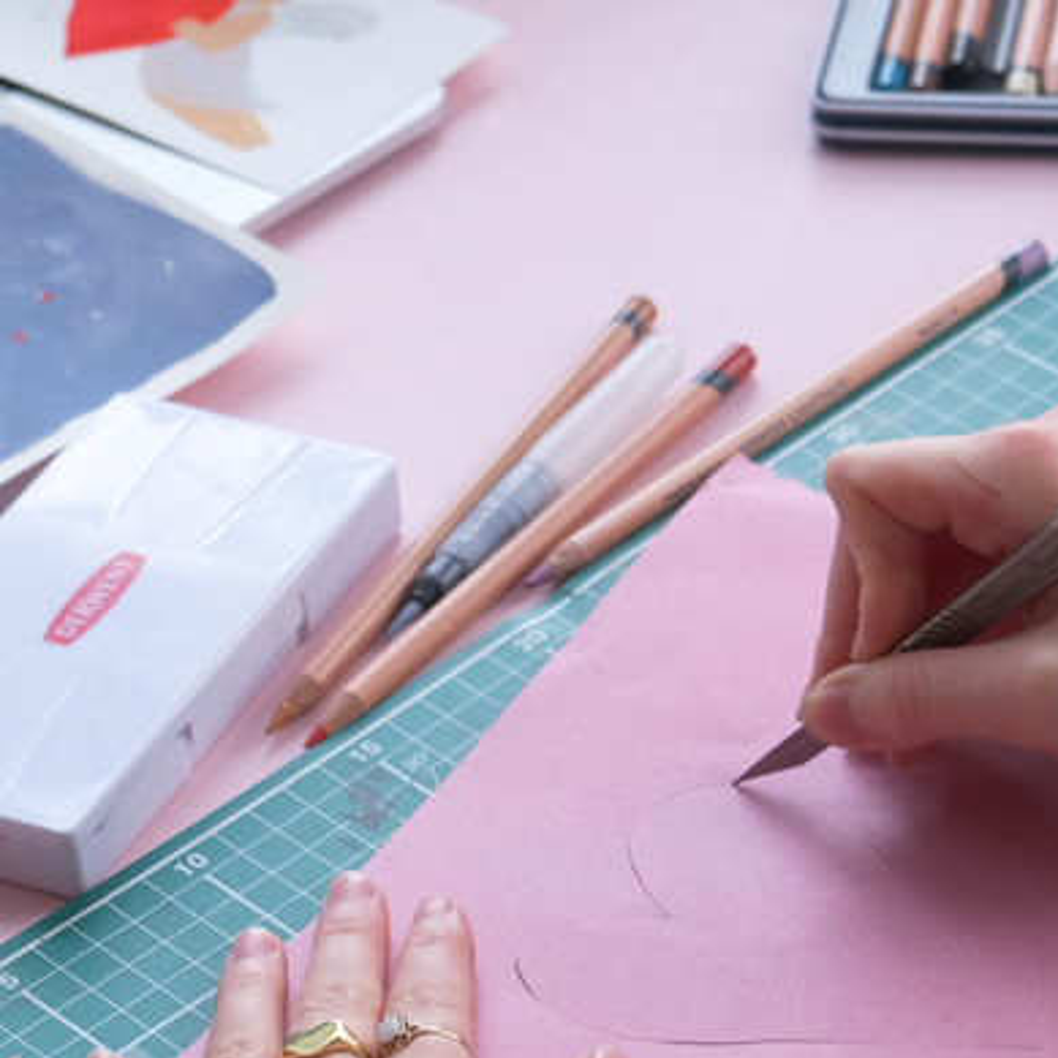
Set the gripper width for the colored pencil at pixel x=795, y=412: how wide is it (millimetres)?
About 7 mm.
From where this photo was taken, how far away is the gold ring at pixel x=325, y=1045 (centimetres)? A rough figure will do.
51 cm, roughly.
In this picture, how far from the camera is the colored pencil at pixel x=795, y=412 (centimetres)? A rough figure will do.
Looks like 68 cm.
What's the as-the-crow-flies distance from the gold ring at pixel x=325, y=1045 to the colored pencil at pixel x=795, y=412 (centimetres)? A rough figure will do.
25 cm or so.
